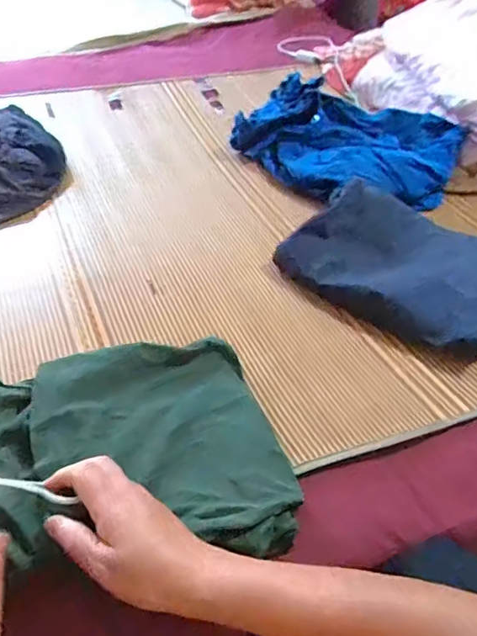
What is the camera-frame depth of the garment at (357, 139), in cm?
92.3
